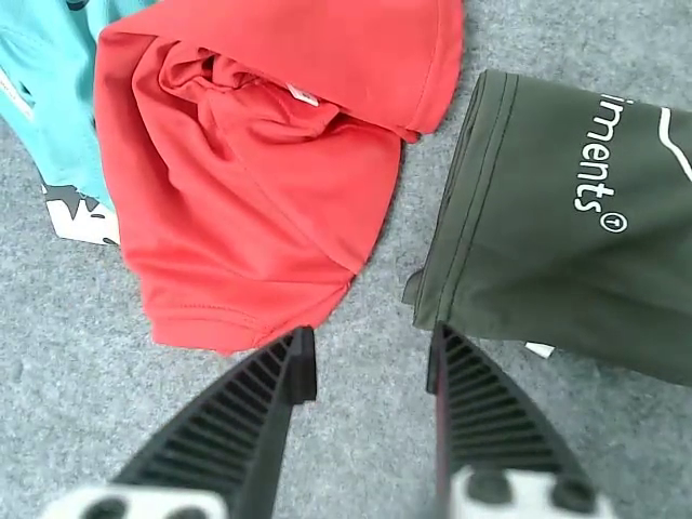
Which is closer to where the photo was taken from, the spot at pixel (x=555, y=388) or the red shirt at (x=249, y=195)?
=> The red shirt at (x=249, y=195)
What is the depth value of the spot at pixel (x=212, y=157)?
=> 22.8 cm
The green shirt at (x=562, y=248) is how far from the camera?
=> 25.8 cm
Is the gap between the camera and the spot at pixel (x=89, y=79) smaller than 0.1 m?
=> No
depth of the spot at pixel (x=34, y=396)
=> 30.0 cm
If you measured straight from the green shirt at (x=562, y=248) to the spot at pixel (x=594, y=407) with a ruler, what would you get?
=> 8.9 cm
